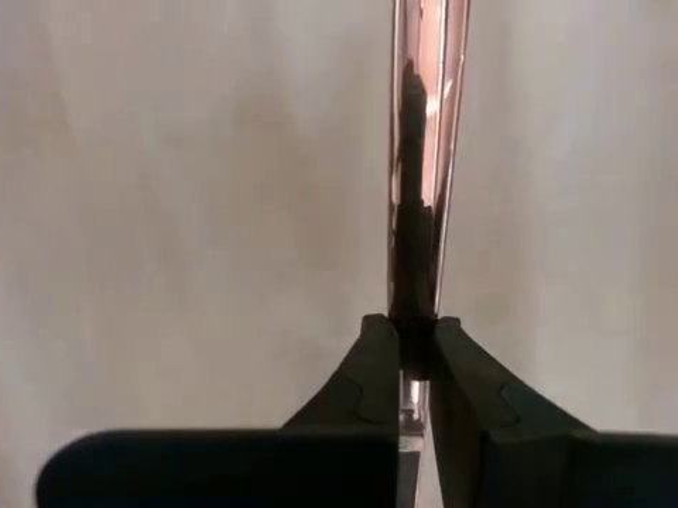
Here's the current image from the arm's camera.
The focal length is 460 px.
- Depth estimate for point 670,388, please. [centimetres] Use a full sentence.
- The z-distance from the camera to point 670,388 is 18.2 centimeters.
- From where the camera is, is point 82,402 the more distant one compared to point 430,264?
- yes
- Please determine how far apart point 82,402 and point 670,388 are. [centimetres] Use a full sentence.
- From point 82,402 to point 670,388 it is 22.7 centimeters.
- distance camera point 619,161
[centimetres] Use a full sentence.
- Looking through the camera, point 619,161 is about 15.8 centimeters away.
- What distance separates point 591,126 from the camera in centimetres? Use a full sentence.
- Point 591,126 has a depth from the camera of 15.4 centimeters.
- Tell me the distance from the viewpoint to point 495,62. [centimetres] Use a full sentence.
- By my estimate, point 495,62 is 14.7 centimeters from the camera.
